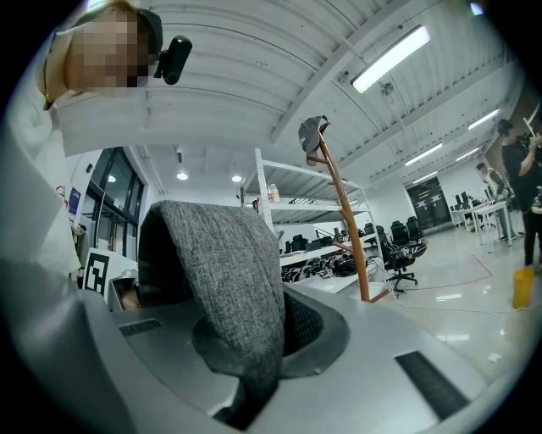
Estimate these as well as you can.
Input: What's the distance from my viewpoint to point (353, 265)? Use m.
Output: Around 1.372 metres.
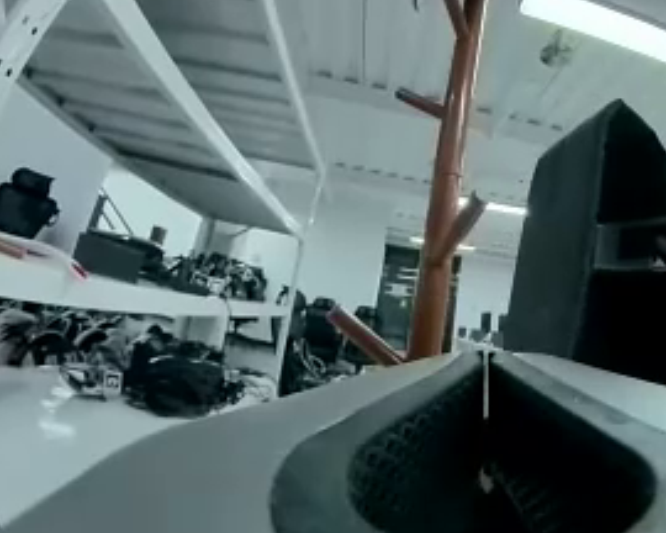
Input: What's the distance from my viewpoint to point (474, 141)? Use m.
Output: Around 3.317 metres.
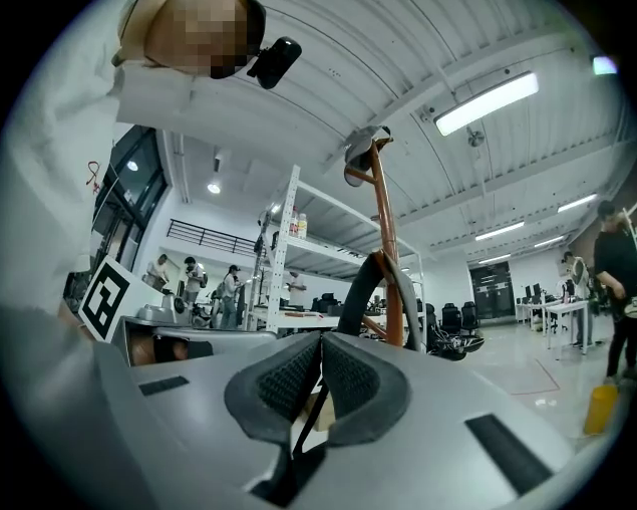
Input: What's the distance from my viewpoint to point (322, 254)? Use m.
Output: Around 0.904 metres.
